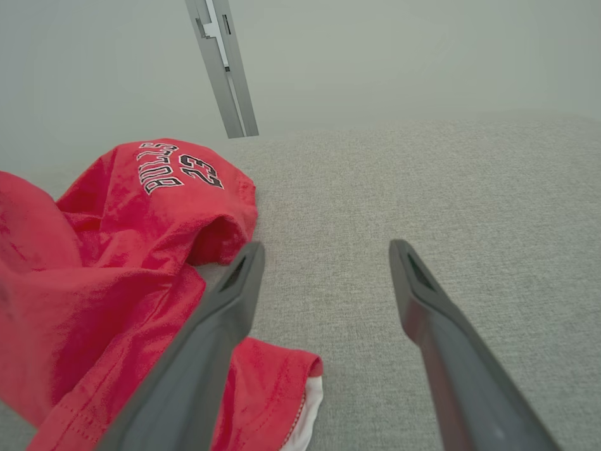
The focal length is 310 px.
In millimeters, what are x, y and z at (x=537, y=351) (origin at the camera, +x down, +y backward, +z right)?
(66, -155, 124)

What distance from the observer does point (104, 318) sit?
0.504 ft

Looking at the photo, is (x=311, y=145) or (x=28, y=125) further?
(x=28, y=125)

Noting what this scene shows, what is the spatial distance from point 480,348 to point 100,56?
2.791 feet

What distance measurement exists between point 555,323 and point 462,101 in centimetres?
65.9

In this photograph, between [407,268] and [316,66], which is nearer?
[407,268]

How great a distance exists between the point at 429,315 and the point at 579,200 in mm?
254

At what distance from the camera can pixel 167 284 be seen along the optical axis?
7.18 inches

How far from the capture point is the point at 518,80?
649 mm

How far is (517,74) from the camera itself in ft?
2.104

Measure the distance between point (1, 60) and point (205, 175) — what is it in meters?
0.804

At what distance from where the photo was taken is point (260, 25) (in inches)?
24.24

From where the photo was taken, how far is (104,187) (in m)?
0.256

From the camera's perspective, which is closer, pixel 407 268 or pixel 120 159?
pixel 407 268

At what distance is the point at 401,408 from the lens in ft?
0.485

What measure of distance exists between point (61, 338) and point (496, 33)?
809mm

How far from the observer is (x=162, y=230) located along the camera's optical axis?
196 mm

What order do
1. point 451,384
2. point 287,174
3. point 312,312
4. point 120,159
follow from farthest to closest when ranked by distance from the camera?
point 287,174 → point 120,159 → point 312,312 → point 451,384

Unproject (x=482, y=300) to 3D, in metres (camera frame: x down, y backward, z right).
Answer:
(0.045, -0.180, 0.109)

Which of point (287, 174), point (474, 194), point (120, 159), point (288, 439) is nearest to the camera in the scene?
point (288, 439)

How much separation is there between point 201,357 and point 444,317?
56 millimetres

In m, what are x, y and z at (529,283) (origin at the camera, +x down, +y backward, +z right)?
(0.036, -0.184, 0.141)

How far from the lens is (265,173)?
32.6cm
